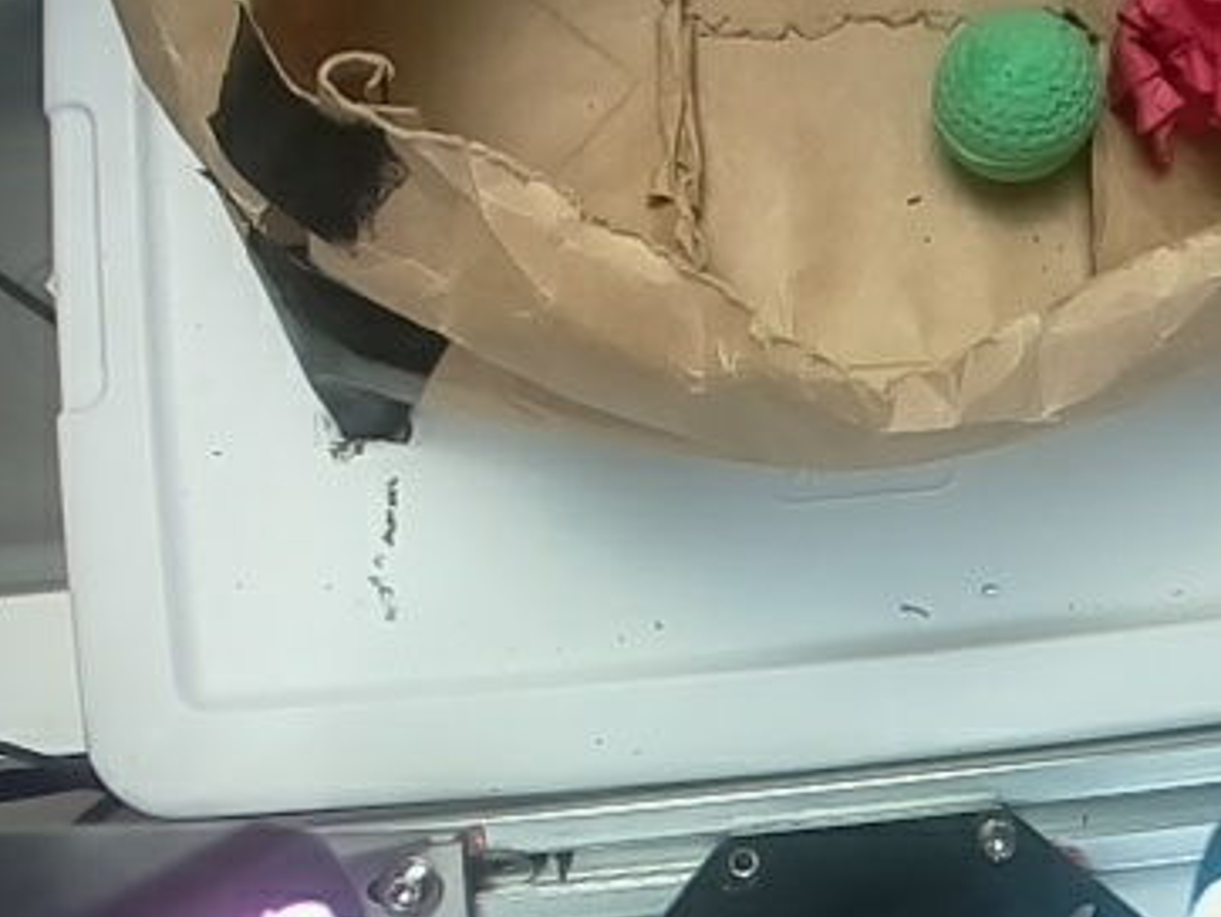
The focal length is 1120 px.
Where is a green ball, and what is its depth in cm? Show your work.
Pixel: (1020, 96)
Edge pixels: (1018, 11), (1018, 180)
Apparent size = 180 - 11 = 169 px
True size ≈ 3.8 cm
Distance = focal length × true size / apparent size = 1120 × 3.8 / 169 = 25.2 cm
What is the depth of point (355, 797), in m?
0.277
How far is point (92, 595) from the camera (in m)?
0.282
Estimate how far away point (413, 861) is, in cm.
27.4
